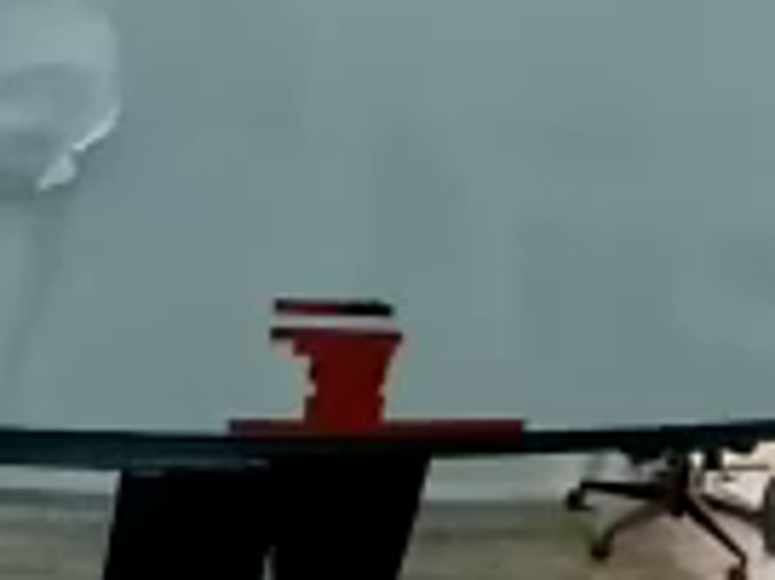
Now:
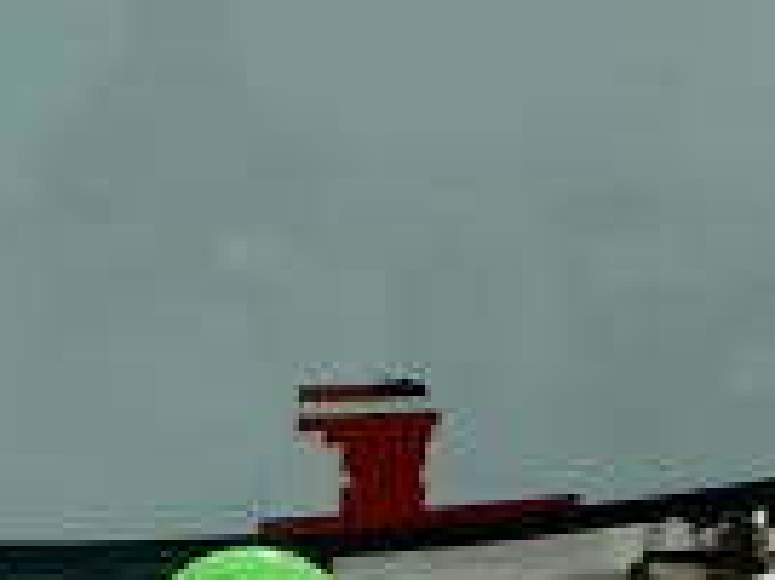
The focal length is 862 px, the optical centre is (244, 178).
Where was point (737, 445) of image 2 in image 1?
[681, 392]
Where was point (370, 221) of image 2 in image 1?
[354, 148]
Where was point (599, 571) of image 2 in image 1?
[539, 496]
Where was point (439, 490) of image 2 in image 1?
[396, 406]
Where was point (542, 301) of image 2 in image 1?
[509, 238]
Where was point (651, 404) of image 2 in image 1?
[601, 343]
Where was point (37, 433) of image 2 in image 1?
[26, 327]
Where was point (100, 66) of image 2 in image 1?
out of view
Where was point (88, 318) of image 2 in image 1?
[82, 221]
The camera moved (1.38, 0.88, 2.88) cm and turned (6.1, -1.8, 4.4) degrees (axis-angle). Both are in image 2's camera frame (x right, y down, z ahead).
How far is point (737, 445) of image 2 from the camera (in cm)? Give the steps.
Same point in image 1: (681, 392)
Lens distortion: too large to triangulate
Depth ≈ 65.1 cm
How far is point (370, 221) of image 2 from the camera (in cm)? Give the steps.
Same point in image 1: (354, 148)
Lens distortion: small
With the camera's turn undone = (354, 148) rotated by (-6.1, 1.8, -4.4) degrees = (383, 230)
Parallax in x = 383 - 370 = 13 px
Pixels from centre = 383 - 244 = 139 px
Depth = (focal length · move right - pixels from centre · move ahead) / parallax = (862 · 1.38 - 139 · 2.88) / 13 = (1189.56 - 400.32) / 13 = 789.24 / 13 = 60.7 cm
